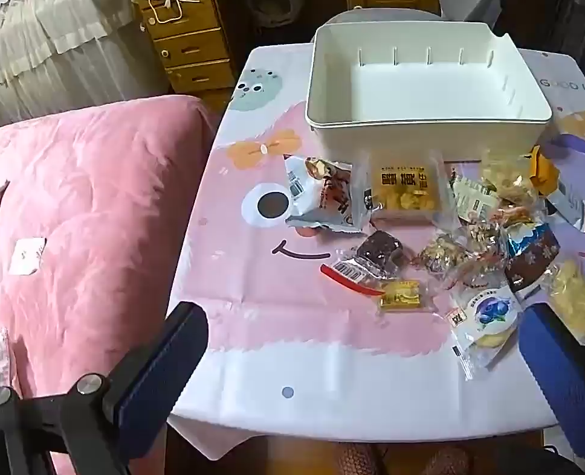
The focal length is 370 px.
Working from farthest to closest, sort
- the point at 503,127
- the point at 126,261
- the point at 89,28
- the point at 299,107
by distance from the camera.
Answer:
the point at 89,28 → the point at 126,261 → the point at 299,107 → the point at 503,127

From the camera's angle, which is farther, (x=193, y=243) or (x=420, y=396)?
(x=193, y=243)

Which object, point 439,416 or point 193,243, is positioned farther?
point 193,243

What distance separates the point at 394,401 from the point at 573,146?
1.485ft

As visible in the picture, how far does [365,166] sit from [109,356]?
537 mm

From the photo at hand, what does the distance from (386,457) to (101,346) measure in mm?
737

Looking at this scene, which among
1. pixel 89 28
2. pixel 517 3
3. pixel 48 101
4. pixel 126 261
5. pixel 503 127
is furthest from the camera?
pixel 48 101

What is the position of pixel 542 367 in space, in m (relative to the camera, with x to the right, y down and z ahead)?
(0.069, 0.040, 0.085)

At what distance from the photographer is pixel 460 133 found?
0.40 m

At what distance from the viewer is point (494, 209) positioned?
1.316 ft

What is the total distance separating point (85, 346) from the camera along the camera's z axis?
578 millimetres

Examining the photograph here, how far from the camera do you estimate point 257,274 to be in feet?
1.45

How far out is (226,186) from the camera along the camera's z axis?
20.36 inches

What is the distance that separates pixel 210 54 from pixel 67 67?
27.38 inches

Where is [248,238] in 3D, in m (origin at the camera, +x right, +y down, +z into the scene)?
(-0.055, 0.001, 0.468)

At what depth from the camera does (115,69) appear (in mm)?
1355

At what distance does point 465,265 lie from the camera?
13.81 inches

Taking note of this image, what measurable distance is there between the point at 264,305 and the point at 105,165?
59.5 cm

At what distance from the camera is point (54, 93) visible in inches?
56.99

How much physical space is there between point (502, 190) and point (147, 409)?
433 mm

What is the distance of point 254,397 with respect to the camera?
1.220 ft

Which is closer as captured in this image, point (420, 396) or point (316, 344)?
point (420, 396)

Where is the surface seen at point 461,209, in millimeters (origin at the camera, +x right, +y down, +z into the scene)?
(200, -32, 409)
